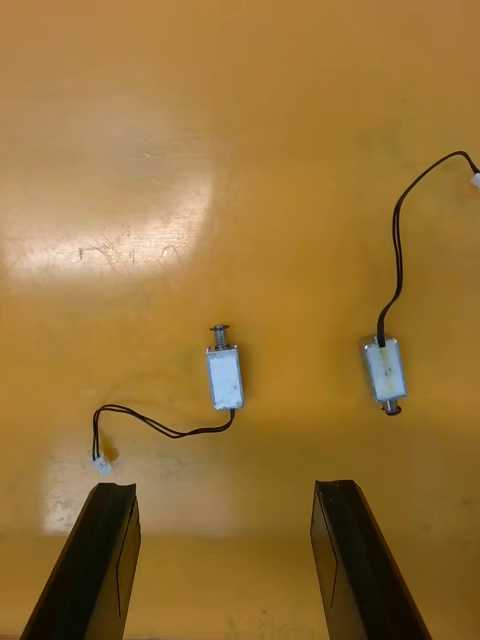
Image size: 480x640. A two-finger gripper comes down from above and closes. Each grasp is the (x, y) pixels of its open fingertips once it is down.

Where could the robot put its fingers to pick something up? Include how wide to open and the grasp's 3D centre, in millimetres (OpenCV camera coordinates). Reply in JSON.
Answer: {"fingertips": [[178, 364], [271, 359]], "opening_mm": 34, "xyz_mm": [-2, 19, 142]}

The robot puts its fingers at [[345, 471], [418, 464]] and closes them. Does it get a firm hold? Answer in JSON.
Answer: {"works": false, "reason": "misses"}

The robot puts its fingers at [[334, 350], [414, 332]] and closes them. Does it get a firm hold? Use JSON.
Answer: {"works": true}

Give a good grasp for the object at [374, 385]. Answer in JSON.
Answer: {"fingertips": [[326, 344], [427, 341]]}

